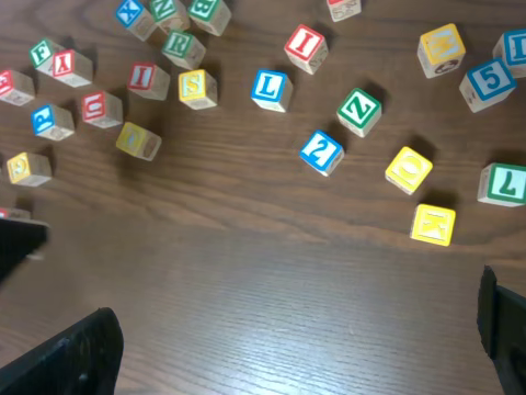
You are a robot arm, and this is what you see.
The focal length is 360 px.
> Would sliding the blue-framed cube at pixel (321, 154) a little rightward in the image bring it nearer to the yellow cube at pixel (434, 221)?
yes
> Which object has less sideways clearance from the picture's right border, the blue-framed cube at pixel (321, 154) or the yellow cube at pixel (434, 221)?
the yellow cube
